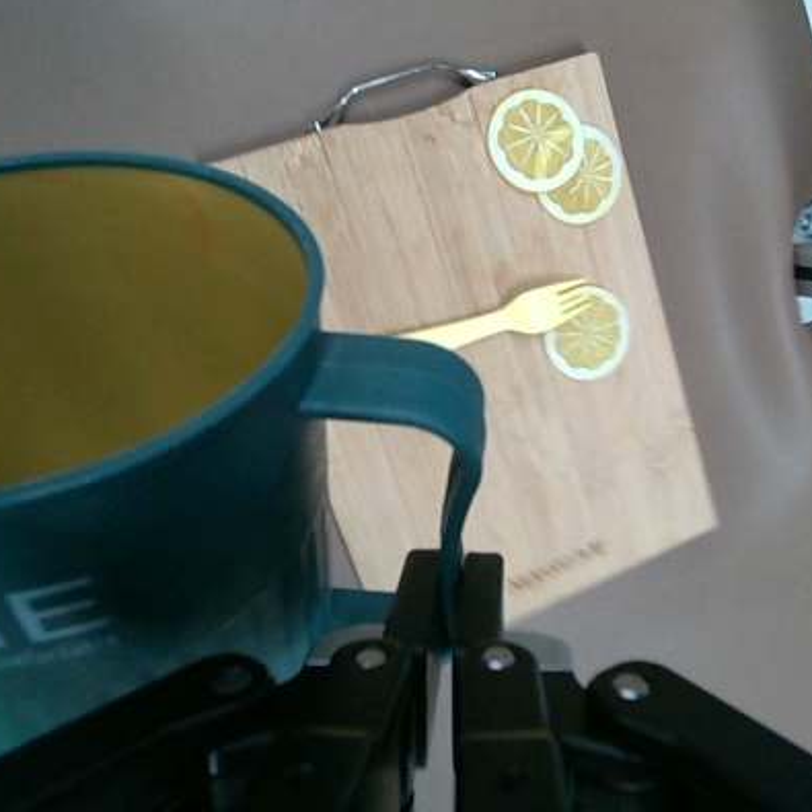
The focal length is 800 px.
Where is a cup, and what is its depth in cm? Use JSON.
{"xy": [93, 375], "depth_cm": 15.6}
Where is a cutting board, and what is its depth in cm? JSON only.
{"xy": [595, 488], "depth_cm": 52.4}
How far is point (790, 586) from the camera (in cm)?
59.8
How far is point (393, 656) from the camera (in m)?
0.119
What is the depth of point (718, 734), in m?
0.100
